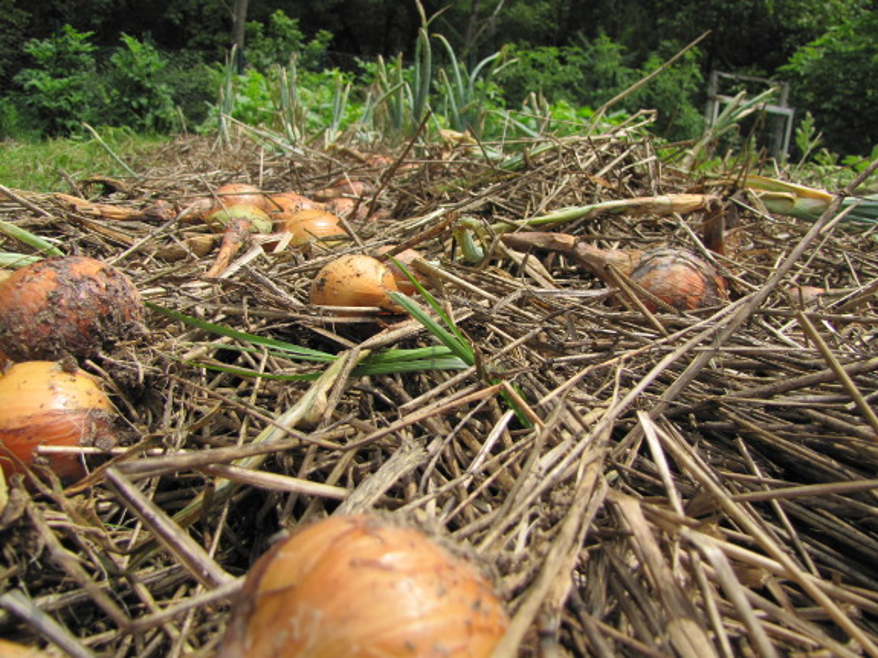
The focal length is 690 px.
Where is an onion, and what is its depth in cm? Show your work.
Pixel: (678, 280)
Edges: (635, 267), (727, 293)
Size in the image = sqrt((727 - 635)^2 + (293 - 267)^2) = 96 px
True size ≈ 7.6 cm
Depth = focal length * true size / size in the image = 690 * 7.6 / 96 = 54.6 cm
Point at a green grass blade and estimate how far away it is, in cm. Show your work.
Pixel: (246, 336)
Edges: (147, 306), (335, 359)
Size in the image = sqrt((335 - 147)^2 + (359 - 306)^2) = 195 px
True size ≈ 12.4 cm
Depth = focal length * true size / size in the image = 690 * 12.4 / 195 = 43.9 cm
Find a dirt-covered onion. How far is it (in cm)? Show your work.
Pixel: (640, 267)
Edges: (504, 235), (727, 293)
Size in the image = sqrt((727 - 504)^2 + (293 - 235)^2) = 230 px
True size ≈ 18.6 cm
Depth = focal length * true size / size in the image = 690 * 18.6 / 230 = 55.8 cm
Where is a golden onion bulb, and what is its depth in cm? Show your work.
Pixel: (355, 283)
Edges: (312, 284), (396, 283)
Size in the image = sqrt((396 - 312)^2 + (284 - 283)^2) = 84 px
True size ≈ 6.3 cm
Depth = focal length * true size / size in the image = 690 * 6.3 / 84 = 51.8 cm
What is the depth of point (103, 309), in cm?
45.9
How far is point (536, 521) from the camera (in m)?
0.338
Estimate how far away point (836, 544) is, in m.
0.367
